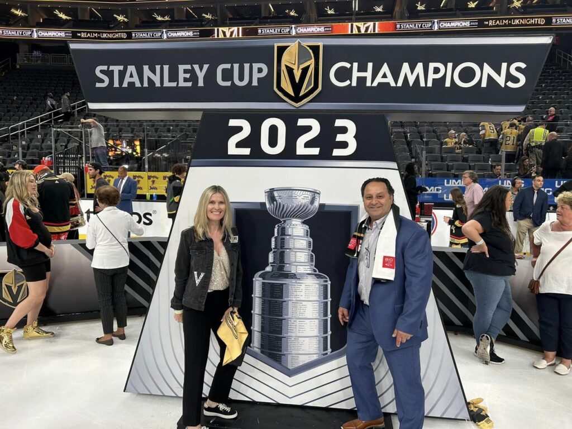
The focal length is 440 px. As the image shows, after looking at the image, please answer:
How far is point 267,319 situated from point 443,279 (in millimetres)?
2299

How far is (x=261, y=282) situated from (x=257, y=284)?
2 cm

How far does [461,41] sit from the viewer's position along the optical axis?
260cm

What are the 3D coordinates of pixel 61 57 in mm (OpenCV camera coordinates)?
(-12698, -8903, 24875)

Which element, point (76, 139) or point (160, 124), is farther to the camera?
point (160, 124)

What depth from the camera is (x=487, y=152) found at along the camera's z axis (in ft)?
35.5

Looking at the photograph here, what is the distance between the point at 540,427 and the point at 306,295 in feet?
5.60

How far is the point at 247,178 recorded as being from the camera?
2938mm

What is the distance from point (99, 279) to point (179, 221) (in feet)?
4.78

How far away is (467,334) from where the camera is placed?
4469 mm

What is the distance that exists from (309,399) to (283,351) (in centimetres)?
36

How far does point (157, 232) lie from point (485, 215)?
678 cm

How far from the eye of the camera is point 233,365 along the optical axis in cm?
263

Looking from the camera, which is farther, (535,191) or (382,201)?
(535,191)

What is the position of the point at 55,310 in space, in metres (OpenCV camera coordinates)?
(-2.42, 1.01, 4.60)

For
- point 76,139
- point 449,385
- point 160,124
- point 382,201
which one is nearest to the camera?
point 382,201

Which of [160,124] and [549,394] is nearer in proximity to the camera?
[549,394]

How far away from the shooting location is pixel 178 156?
1072cm

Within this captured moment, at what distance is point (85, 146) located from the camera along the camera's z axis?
1039 cm

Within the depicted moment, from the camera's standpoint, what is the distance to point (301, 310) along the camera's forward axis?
289 cm

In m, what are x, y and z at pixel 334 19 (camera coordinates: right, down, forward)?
(2.84, -11.32, 25.55)

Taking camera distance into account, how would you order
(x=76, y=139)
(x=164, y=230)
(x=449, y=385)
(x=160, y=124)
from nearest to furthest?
1. (x=449, y=385)
2. (x=164, y=230)
3. (x=76, y=139)
4. (x=160, y=124)

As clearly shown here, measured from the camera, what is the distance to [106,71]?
293cm
